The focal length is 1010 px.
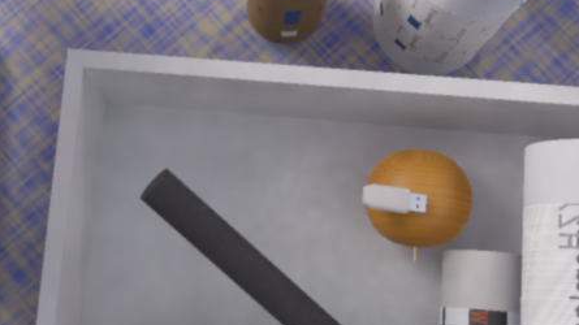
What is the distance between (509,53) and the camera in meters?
0.81

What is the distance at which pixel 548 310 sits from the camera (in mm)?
637

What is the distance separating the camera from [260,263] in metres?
0.62

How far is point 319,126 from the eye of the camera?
787 millimetres

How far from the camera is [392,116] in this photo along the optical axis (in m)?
0.76
